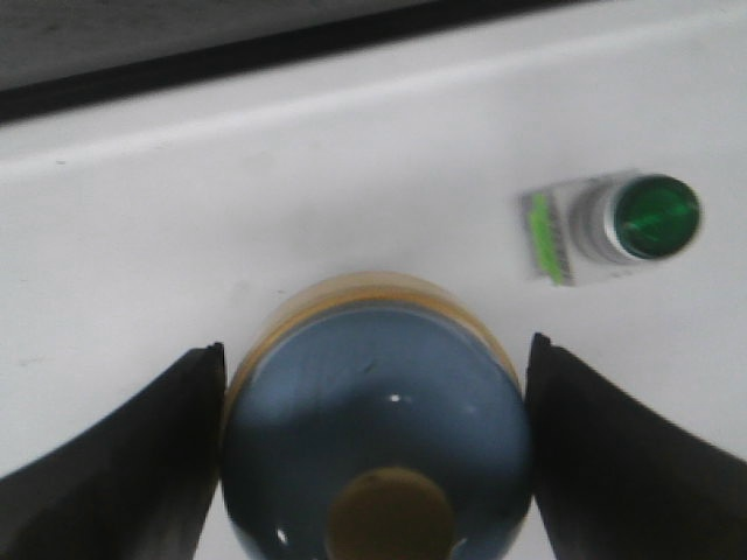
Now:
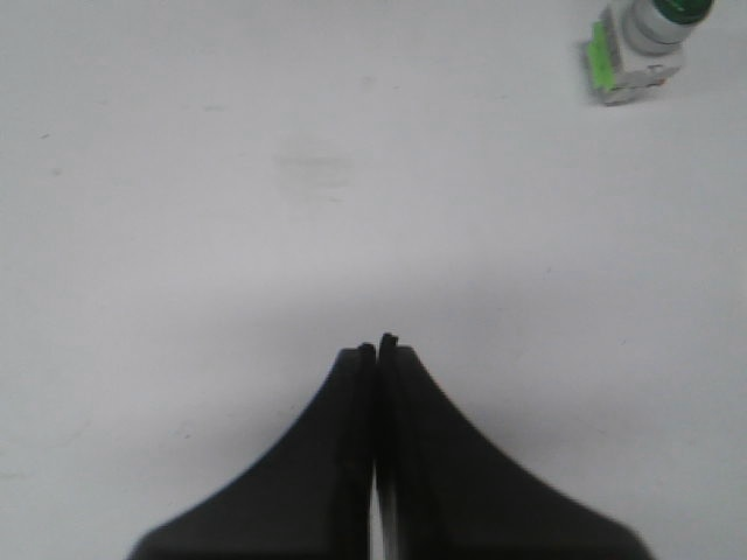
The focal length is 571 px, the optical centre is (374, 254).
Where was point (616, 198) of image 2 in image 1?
hidden
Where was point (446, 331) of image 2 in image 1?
out of view
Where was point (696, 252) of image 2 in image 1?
hidden
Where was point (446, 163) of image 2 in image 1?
hidden
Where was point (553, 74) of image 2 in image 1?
[488, 242]
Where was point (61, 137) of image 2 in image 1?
out of view
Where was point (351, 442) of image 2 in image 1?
on the gripper
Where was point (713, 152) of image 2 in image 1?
[705, 321]
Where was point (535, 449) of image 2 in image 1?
out of view
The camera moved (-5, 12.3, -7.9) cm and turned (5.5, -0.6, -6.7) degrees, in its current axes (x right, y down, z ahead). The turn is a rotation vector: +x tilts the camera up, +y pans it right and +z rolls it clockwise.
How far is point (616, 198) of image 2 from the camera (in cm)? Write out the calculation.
In image 1: hidden, so can't triangulate
Depth by eye ≈ 30.8 cm
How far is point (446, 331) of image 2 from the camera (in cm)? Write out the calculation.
In image 1: out of view, so can't triangulate
Depth by eye ≈ 29.0 cm
